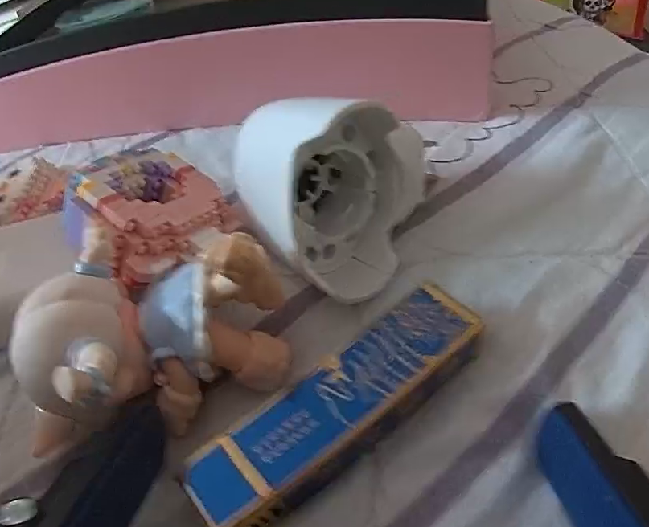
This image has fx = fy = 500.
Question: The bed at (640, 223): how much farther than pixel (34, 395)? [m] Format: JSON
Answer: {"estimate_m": 0.045}

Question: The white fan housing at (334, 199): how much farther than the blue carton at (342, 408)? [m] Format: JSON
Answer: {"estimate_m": 0.037}

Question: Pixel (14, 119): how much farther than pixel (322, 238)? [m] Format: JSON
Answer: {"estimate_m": 0.088}

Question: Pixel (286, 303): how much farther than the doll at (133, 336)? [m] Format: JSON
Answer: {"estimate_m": 0.028}

